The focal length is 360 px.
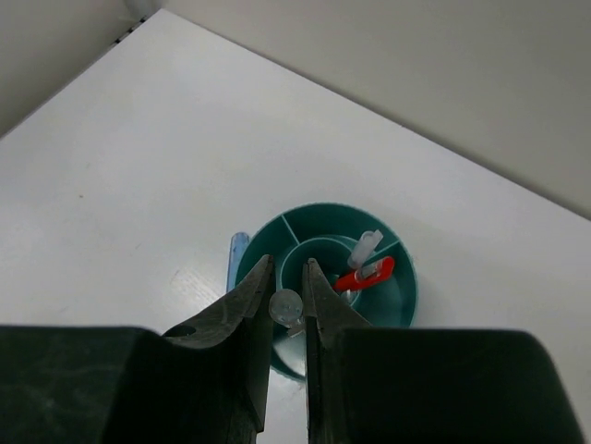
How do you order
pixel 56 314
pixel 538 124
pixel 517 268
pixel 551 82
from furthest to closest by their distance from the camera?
pixel 56 314 → pixel 517 268 → pixel 538 124 → pixel 551 82

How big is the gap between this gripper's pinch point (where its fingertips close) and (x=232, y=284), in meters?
0.254

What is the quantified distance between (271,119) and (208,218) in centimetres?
16.1

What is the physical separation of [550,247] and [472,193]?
0.096 meters

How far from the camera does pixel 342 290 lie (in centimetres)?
26.8

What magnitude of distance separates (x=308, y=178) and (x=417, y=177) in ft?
0.426

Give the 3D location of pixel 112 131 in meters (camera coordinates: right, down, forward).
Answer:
(-0.273, -0.124, 0.512)

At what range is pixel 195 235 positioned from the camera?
1.404ft

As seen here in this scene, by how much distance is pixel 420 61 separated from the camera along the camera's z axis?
0.370m

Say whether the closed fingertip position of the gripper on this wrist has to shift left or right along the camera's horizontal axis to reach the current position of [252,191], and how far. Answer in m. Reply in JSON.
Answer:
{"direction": "left", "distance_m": 0.057}

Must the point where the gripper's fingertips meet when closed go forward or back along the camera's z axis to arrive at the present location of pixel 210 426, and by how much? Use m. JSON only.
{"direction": "back", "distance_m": 0.090}

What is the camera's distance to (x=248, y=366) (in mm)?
78

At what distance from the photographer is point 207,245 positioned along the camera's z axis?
1.380 ft

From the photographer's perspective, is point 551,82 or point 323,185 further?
point 323,185

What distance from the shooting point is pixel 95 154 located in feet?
1.631

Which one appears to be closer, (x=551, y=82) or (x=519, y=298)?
(x=551, y=82)

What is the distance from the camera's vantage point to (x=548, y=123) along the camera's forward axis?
33.2cm

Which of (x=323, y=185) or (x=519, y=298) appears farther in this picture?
(x=323, y=185)

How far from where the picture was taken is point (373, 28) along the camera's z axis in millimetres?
374

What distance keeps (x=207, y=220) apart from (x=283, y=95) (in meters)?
0.206

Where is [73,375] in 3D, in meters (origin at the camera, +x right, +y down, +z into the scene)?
(-0.020, 0.014, 0.032)

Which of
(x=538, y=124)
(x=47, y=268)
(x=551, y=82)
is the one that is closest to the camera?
(x=551, y=82)

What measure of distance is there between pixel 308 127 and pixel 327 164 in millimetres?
63

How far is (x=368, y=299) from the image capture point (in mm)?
317

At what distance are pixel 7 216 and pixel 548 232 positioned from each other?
65.4cm

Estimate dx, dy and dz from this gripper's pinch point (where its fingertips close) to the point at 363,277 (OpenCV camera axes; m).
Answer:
(0.044, 0.019, 0.086)

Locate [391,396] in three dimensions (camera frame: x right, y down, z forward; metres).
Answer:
(0.008, 0.015, 0.031)
